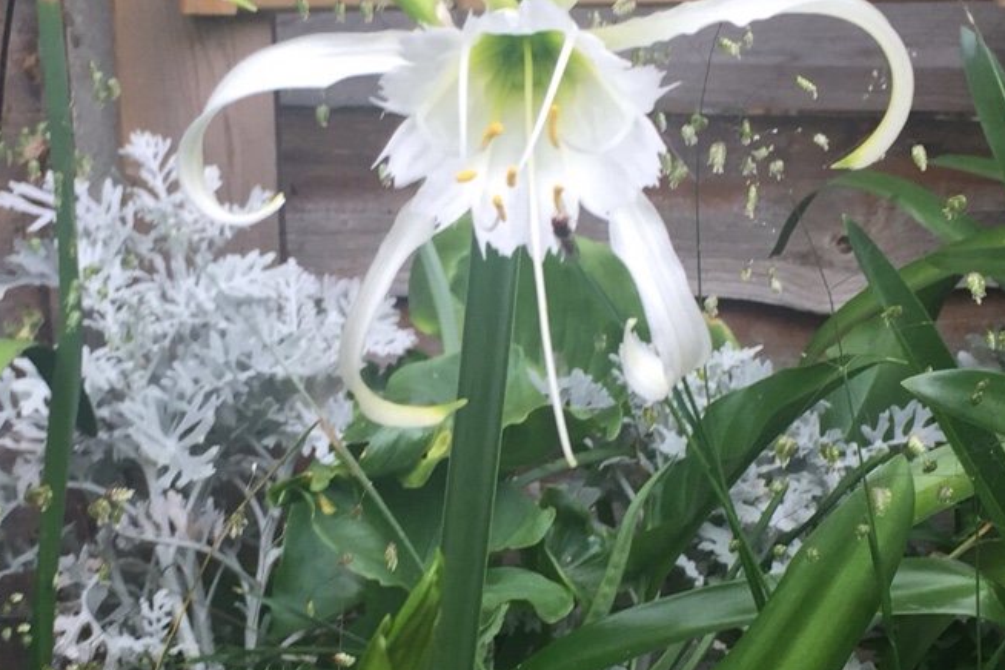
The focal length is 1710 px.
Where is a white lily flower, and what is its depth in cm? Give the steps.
Location: (530, 94)
Opposite edges: (186, 137), (905, 57)
Size in the image = sqrt((905 - 186)^2 + (137 - 57)^2) = 723 px
Actual size ≈ 16.6 cm
Depth = focal length * actual size / size in the image = 1710 * 16.6 / 723 = 39.3 cm
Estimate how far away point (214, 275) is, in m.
0.599
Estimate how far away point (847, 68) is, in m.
0.743
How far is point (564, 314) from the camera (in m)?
0.594
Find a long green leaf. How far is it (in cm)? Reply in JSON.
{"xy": [62, 364], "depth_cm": 45.9}
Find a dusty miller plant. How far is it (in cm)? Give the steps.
Location: (168, 418)
Opposite edges: (149, 663), (168, 142)
Size in the image = sqrt((168 - 149)^2 + (663 - 142)^2) = 521 px
Actual size ≈ 17.8 cm
Depth = focal length * actual size / size in the image = 1710 * 17.8 / 521 = 58.4 cm
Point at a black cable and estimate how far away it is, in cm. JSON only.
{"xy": [8, 43], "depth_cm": 70.1}
